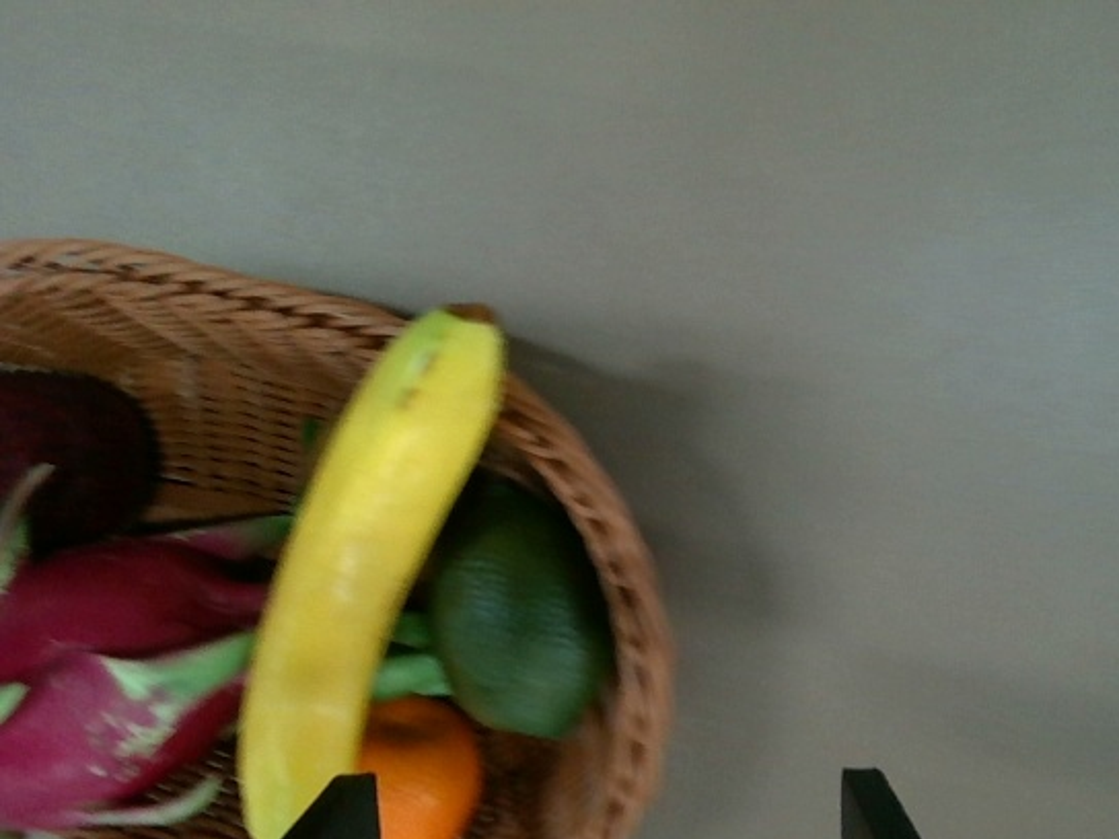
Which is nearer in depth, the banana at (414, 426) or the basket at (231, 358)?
The banana

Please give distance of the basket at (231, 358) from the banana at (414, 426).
148 millimetres

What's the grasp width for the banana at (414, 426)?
40 millimetres

